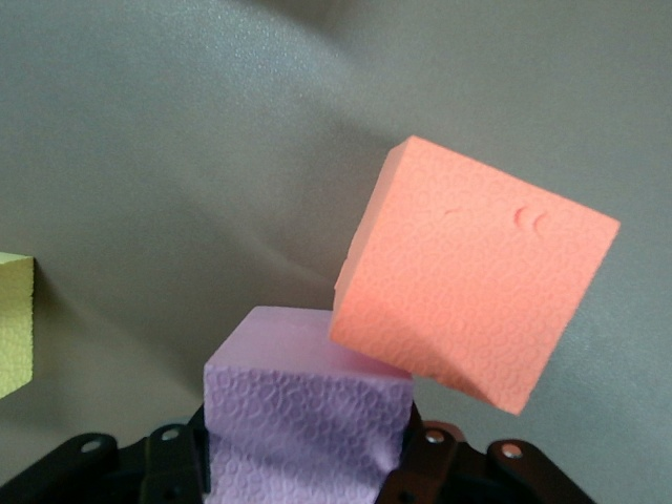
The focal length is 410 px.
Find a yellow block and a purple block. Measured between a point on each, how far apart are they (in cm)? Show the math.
Yellow block: pixel (13, 320), depth ≈ 17.1 cm
Purple block: pixel (305, 405), depth ≈ 11.3 cm
Gap in the image plane ≈ 13.0 cm
Depth gap = 17.1 − 11.3 = 5.8 cm
Distance = √(gap in the image plane² + depth gap²) = √(13.0² + 5.8²) = 14.2 cm
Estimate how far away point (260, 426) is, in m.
0.114
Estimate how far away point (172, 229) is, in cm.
17.2
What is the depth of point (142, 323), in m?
0.180
